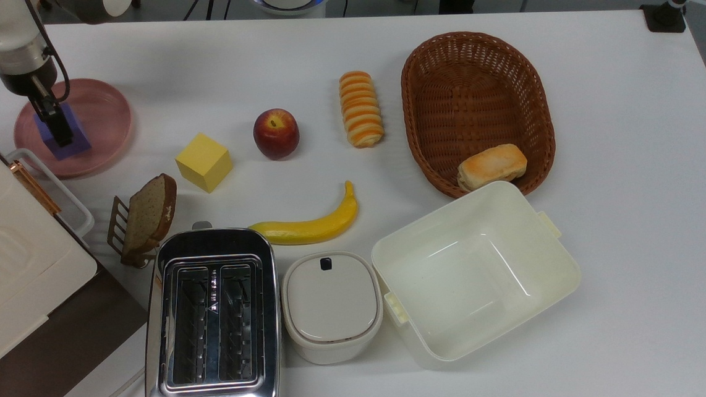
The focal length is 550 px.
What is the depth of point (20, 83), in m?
0.759
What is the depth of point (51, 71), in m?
0.782
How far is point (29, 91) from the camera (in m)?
0.778
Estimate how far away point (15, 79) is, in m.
0.752
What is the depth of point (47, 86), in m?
0.789
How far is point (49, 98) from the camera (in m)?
0.806
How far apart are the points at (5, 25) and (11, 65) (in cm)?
6.6
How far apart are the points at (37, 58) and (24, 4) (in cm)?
8.3
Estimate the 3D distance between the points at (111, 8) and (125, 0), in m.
0.024
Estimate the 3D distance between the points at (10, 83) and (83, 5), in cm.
18.2
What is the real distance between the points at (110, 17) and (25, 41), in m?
0.111
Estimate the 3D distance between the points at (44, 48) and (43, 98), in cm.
8.9
